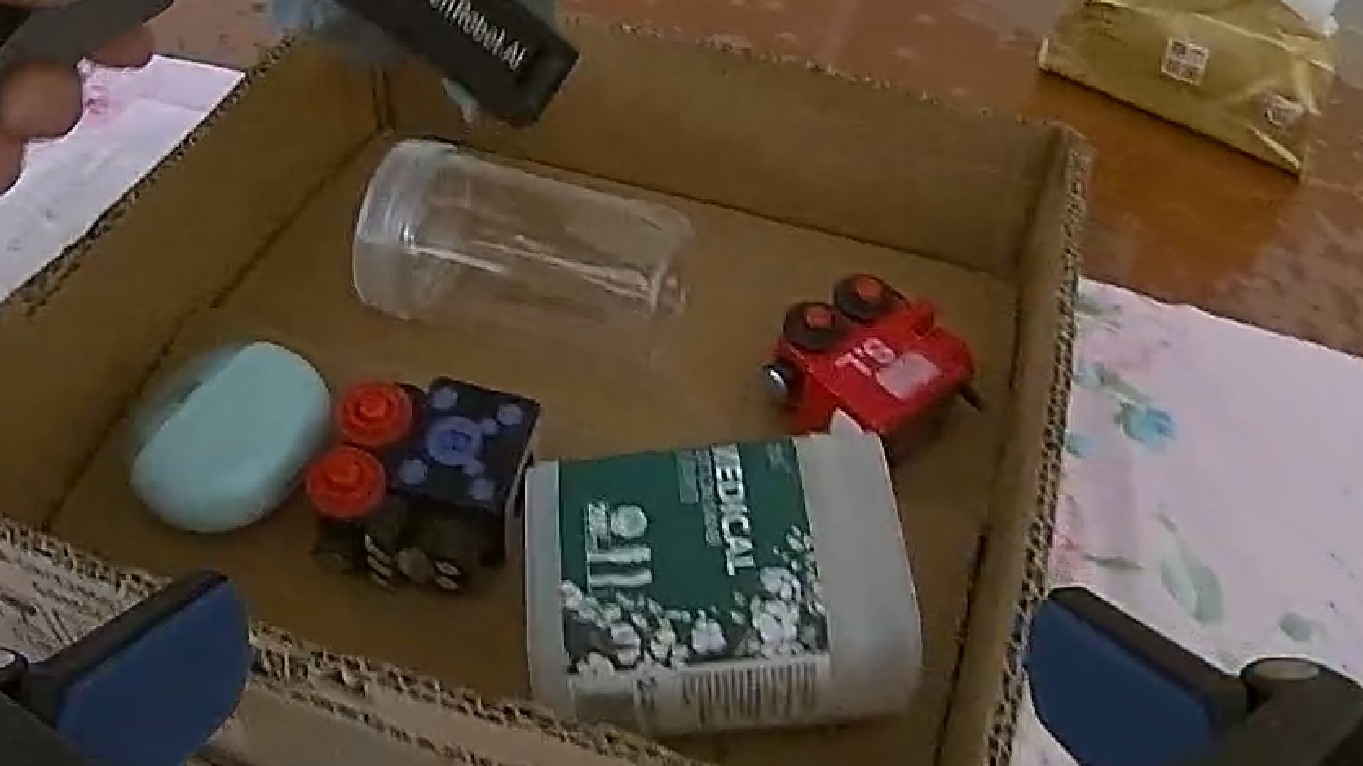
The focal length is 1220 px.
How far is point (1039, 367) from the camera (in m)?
0.303
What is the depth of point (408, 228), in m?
0.336
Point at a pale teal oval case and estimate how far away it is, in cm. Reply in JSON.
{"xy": [229, 432], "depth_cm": 30.2}
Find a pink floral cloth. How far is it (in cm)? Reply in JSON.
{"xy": [1305, 497], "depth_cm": 34.6}
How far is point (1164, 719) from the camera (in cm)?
9.9
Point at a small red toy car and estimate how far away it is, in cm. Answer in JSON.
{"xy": [873, 365], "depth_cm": 32.2}
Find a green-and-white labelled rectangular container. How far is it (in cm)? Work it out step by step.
Location: (718, 579)
Endpoints: (523, 614), (910, 566)
Span in the image = √((910 − 523)² + (614 − 566)²) = 390 px
True span ≈ 8.3 cm
Distance = focal length × true span ÷ span in the image = 1220 × 8.3 ÷ 390 = 26.0 cm
